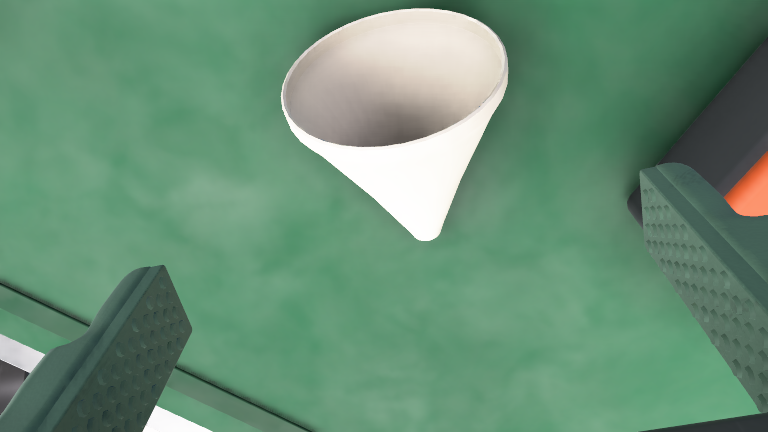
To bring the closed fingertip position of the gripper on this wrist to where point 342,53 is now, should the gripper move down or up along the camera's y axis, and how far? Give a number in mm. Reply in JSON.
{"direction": "up", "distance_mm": 78}

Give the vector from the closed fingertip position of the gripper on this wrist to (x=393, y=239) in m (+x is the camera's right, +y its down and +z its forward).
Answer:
(0.001, 0.002, 0.168)

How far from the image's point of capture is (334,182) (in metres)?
0.308

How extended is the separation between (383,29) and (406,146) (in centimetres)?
8.4

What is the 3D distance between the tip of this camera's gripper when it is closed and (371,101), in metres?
0.146

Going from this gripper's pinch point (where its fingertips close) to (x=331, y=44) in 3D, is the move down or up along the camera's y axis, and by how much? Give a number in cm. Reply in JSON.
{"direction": "up", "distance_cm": 8.1}

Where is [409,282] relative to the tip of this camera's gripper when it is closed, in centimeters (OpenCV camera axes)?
(0.9, 2.5, 17.8)

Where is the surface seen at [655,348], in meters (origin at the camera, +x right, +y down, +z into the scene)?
(0.144, 0.070, 0.344)

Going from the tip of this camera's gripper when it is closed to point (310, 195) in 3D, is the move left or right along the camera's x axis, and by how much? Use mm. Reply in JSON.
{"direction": "left", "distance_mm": 39}

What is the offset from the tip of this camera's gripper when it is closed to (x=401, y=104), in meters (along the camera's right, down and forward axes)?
(0.004, -0.059, 0.136)

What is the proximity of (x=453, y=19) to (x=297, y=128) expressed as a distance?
3.26 inches

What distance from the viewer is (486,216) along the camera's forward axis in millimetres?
313

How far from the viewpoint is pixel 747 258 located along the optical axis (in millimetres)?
102

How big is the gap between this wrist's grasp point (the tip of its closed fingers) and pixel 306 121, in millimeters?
118

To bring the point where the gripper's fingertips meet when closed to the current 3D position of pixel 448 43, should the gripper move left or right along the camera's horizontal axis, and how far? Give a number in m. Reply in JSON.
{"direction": "right", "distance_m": 0.023}

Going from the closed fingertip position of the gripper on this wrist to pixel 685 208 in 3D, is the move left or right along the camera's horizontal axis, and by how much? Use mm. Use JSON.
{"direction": "right", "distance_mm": 53}

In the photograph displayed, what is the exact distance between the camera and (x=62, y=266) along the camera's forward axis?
0.333 meters

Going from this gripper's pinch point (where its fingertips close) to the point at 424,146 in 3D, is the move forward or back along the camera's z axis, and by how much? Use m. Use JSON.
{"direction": "forward", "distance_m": 0.063}

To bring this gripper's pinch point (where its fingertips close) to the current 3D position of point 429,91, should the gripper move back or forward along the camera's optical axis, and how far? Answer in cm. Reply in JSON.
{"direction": "forward", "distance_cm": 13.0}

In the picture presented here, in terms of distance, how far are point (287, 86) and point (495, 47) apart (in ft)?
0.267
